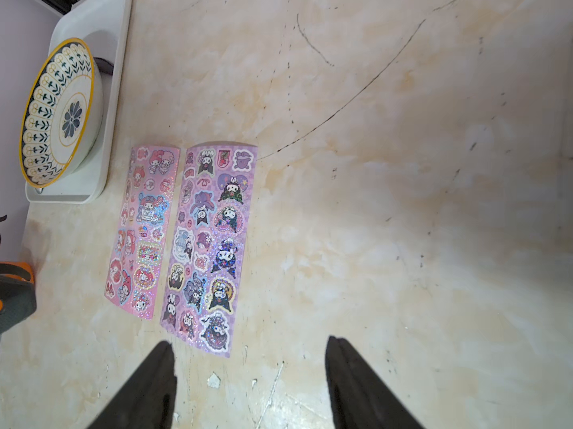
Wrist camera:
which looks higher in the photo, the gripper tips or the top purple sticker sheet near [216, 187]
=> the top purple sticker sheet near [216, 187]
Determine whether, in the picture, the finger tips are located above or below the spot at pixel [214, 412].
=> above
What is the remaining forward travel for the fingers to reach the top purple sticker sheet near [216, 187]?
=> 0.168 m
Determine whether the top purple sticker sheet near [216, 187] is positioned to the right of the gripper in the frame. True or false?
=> false
